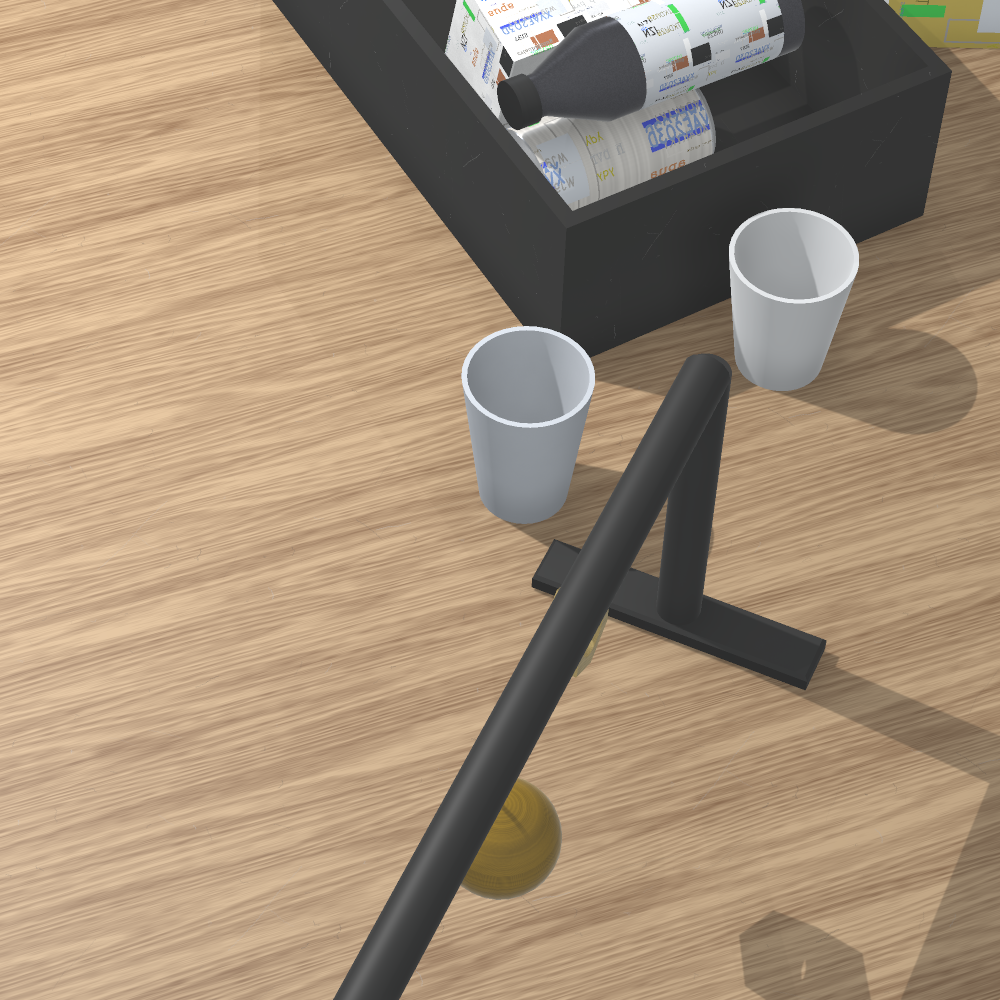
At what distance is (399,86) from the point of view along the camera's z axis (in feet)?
5.548

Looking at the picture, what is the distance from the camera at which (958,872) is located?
1.441m

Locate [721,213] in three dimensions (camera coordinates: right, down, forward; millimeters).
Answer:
(127, -164, 1615)

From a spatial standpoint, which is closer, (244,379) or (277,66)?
(244,379)

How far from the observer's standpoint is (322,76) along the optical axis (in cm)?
179.2

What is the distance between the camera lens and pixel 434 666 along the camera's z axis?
4.963 ft

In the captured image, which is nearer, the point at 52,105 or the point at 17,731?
the point at 17,731

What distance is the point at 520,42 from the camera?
1686 mm

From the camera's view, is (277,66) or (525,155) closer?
(525,155)

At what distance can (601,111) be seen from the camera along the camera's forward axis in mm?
1643

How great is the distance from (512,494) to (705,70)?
0.295 metres

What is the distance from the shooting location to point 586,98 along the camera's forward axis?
1.634 meters

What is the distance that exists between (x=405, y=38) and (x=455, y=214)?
0.362ft

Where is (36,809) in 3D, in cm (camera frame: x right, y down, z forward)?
(-23.8, 15.9, 145.2)

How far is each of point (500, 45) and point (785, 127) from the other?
19.3cm

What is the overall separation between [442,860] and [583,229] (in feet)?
1.584

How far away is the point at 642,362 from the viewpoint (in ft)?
5.410
